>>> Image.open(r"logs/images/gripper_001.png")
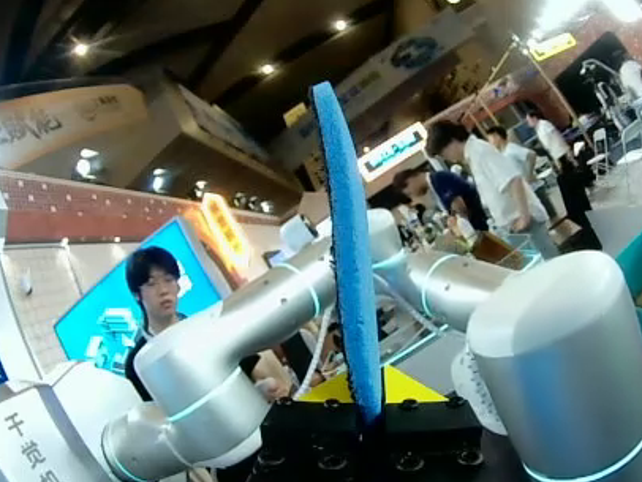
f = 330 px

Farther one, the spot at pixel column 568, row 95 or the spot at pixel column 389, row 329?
spot at pixel column 568, row 95
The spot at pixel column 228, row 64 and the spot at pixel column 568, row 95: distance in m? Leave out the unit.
5.98
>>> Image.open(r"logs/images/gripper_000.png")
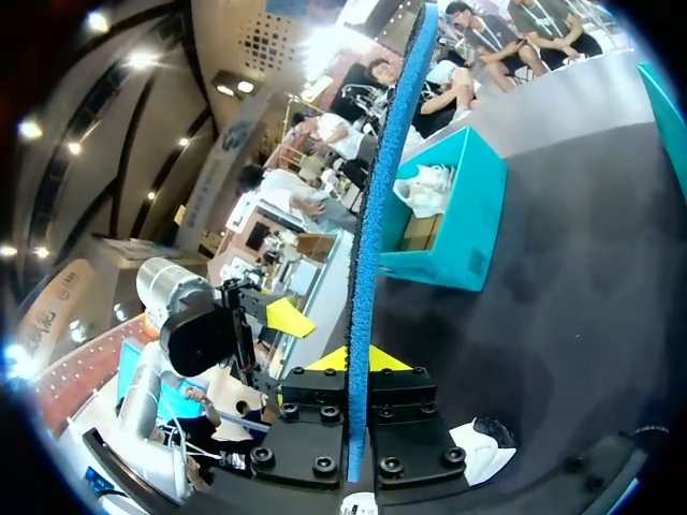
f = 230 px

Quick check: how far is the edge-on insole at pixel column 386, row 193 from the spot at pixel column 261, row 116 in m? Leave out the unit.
6.92
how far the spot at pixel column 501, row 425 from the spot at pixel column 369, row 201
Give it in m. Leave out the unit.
0.33
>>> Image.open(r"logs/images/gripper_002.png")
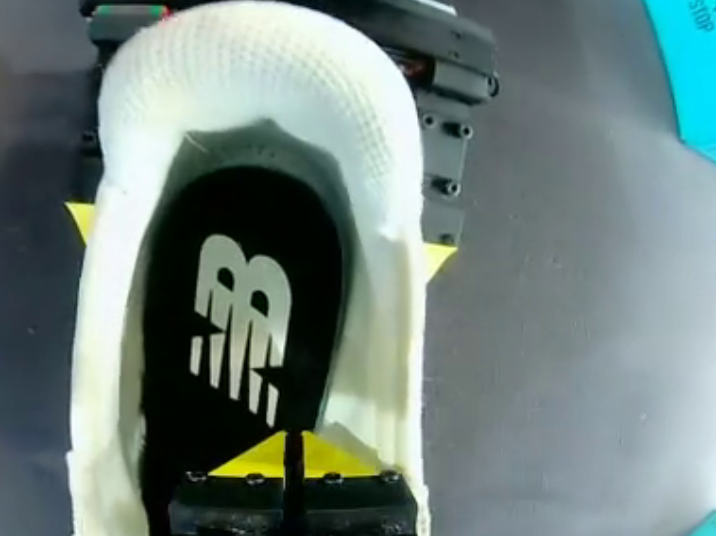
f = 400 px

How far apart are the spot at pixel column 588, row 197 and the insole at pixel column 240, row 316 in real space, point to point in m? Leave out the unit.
0.19
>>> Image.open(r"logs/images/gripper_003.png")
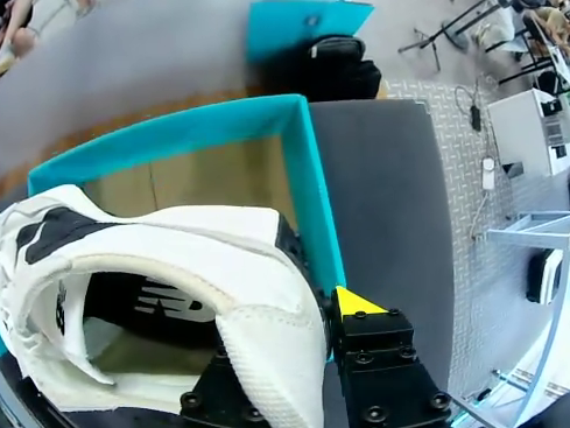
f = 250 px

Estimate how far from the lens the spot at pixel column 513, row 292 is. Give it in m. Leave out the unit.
1.53
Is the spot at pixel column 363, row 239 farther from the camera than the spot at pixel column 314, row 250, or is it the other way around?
spot at pixel column 363, row 239
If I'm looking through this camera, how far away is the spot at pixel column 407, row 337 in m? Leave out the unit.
0.07
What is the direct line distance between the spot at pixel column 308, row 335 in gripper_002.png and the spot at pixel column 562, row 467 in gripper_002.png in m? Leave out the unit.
0.19
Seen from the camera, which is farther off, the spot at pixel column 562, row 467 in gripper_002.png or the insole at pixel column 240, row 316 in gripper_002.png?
spot at pixel column 562, row 467 in gripper_002.png
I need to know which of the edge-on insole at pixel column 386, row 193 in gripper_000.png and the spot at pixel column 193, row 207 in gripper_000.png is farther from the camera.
spot at pixel column 193, row 207 in gripper_000.png
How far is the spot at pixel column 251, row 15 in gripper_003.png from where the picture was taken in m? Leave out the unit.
0.57
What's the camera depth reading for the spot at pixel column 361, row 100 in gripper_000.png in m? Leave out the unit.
4.91
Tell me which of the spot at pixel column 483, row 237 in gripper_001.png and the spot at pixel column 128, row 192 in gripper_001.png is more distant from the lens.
spot at pixel column 128, row 192 in gripper_001.png
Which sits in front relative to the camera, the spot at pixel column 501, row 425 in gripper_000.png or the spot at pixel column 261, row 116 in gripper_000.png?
spot at pixel column 501, row 425 in gripper_000.png
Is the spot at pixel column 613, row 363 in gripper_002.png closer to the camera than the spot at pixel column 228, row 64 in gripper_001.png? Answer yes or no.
Yes.
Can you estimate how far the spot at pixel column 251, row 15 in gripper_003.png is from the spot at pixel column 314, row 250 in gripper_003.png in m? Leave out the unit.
0.72
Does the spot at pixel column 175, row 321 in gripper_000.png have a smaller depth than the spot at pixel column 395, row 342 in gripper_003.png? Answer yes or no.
No.
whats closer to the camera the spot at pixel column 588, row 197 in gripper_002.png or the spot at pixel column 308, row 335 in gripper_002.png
spot at pixel column 308, row 335 in gripper_002.png
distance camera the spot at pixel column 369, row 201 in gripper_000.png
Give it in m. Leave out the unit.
0.06
